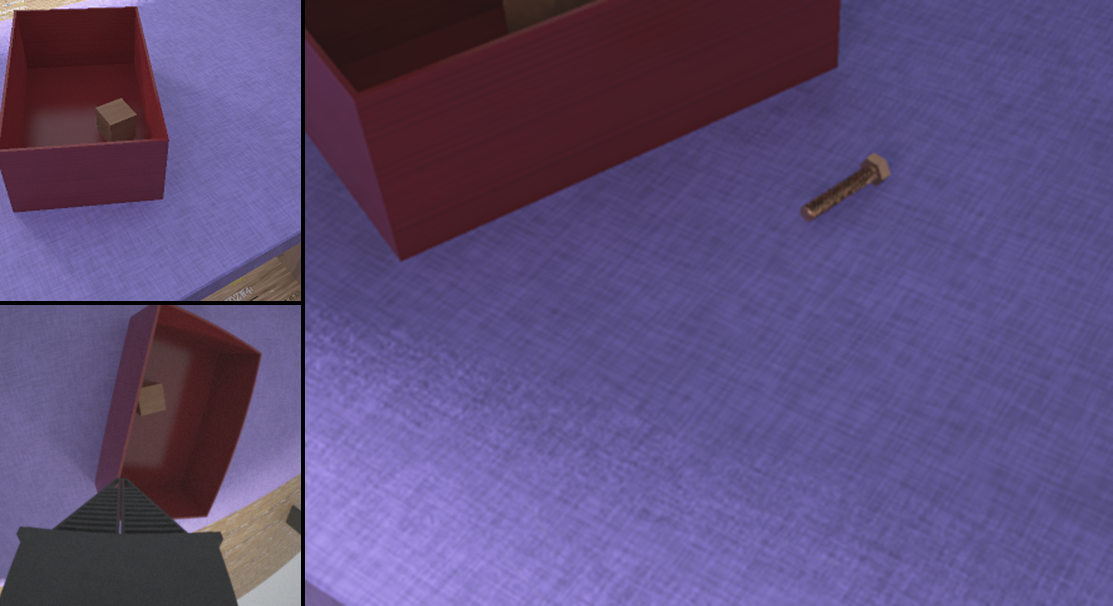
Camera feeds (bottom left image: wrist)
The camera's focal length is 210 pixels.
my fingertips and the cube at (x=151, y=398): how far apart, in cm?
Measured at the fingertips, my distance to the cube at (x=151, y=398) is 14.0 cm.
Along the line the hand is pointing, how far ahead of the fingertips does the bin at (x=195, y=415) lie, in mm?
The fingertips would draw even with the bin at (x=195, y=415) after a forward move of 189 mm.
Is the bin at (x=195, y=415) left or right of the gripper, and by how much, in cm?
To be in line with the bin at (x=195, y=415), the fingertips should slide 11.2 cm right.
